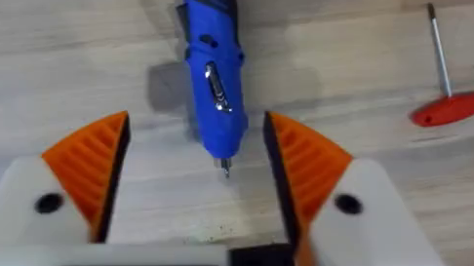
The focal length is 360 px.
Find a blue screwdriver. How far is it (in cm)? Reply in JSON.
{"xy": [208, 9], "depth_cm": 31.2}
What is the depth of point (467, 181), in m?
0.402
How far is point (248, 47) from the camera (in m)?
0.359
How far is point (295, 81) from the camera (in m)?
0.368
